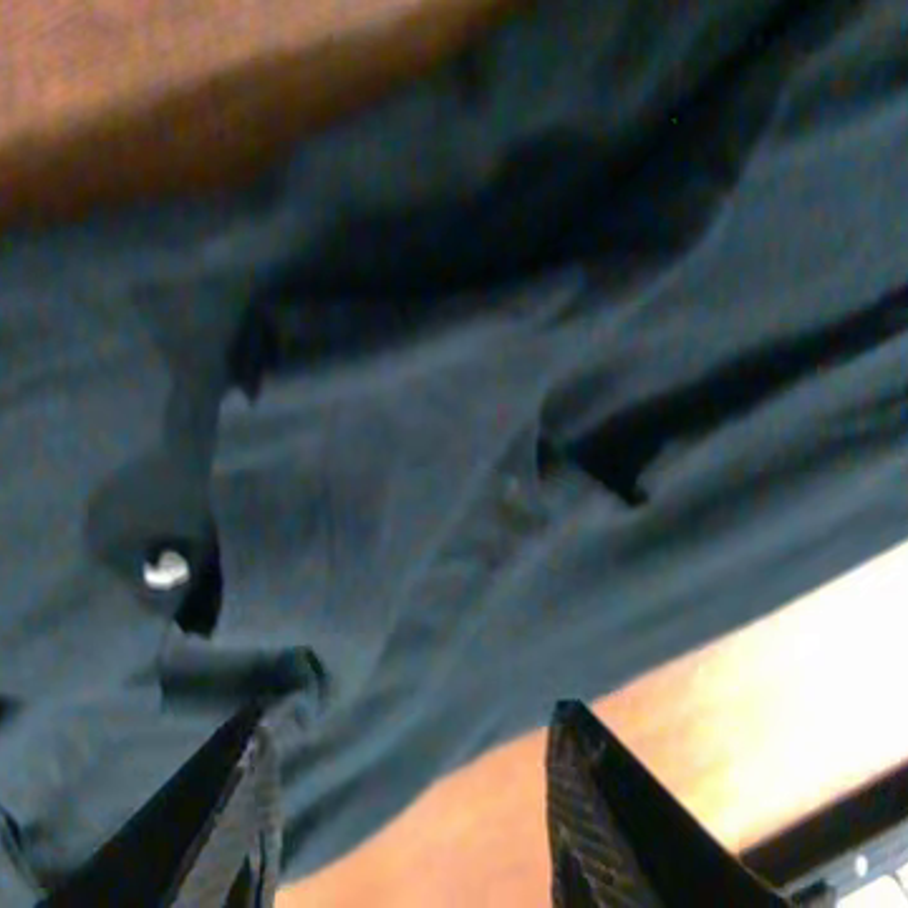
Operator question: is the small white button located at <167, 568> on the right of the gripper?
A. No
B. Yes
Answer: A.
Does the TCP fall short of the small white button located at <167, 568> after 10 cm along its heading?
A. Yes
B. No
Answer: B.
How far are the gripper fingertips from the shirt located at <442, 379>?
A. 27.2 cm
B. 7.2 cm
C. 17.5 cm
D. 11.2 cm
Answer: B.
